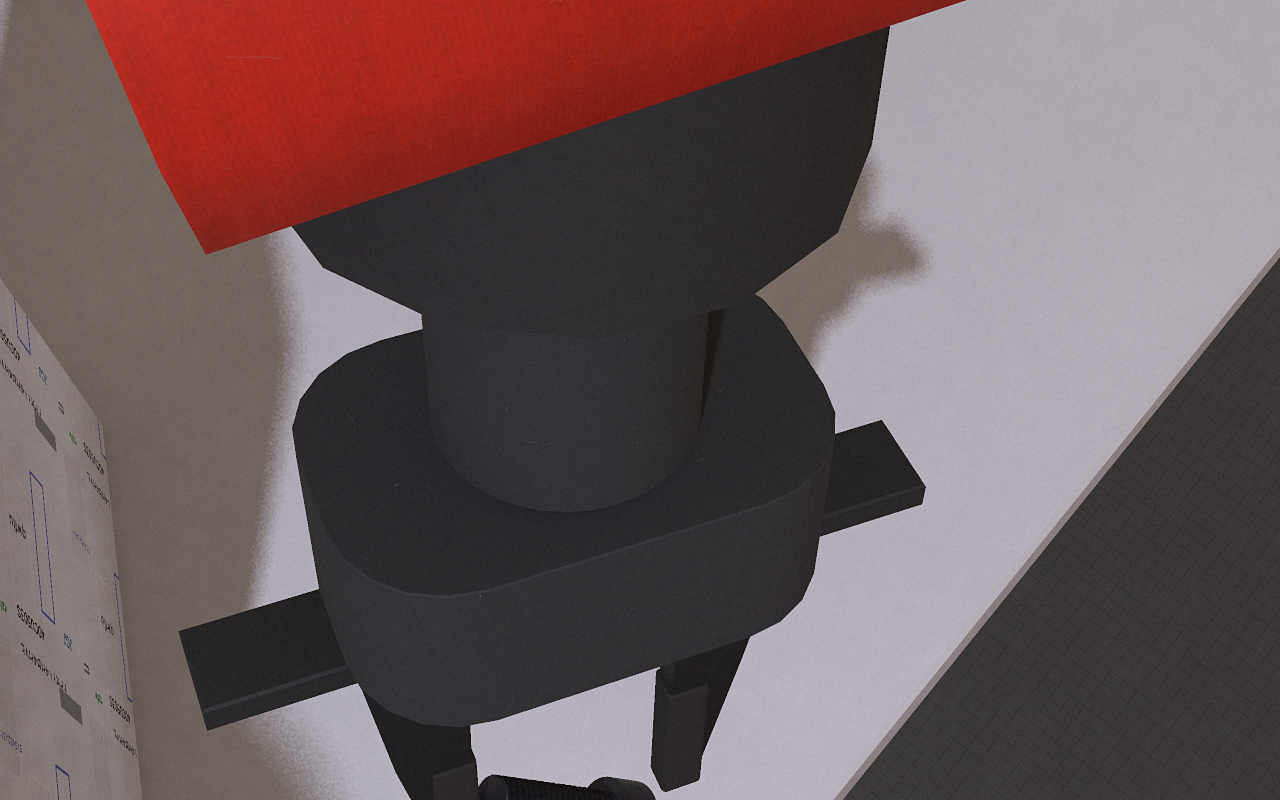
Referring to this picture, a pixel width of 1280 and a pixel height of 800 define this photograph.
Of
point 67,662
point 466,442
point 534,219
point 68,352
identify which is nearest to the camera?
point 534,219

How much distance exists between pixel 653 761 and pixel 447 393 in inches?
5.62

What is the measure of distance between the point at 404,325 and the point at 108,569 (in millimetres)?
117

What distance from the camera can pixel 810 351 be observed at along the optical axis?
1.875 ft

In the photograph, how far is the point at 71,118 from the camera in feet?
2.01

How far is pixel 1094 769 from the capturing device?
1385mm

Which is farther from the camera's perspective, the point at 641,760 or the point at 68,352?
the point at 68,352

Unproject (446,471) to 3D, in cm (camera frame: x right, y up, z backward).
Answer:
(-3.0, -1.1, -28.4)

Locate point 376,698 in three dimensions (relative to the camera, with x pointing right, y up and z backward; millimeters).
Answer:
(-42, -48, -295)

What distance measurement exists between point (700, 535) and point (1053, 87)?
37.6 centimetres

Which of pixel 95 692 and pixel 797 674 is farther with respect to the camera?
pixel 797 674

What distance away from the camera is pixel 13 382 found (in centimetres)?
47.1

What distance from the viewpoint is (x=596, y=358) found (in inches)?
9.89

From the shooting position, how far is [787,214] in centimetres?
22.0

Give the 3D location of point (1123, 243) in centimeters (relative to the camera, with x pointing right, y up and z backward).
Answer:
(15.4, 5.0, -58.6)

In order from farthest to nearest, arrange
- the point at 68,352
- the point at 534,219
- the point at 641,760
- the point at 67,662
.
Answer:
the point at 68,352 → the point at 641,760 → the point at 67,662 → the point at 534,219

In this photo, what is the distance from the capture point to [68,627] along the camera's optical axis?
1.557 ft

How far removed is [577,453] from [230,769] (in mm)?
292

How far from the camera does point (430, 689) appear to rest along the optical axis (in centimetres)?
28.6

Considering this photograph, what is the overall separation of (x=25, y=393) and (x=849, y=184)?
0.31 metres

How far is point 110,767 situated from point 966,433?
265 mm

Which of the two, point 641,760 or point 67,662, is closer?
point 67,662

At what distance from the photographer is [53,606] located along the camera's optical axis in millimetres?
464
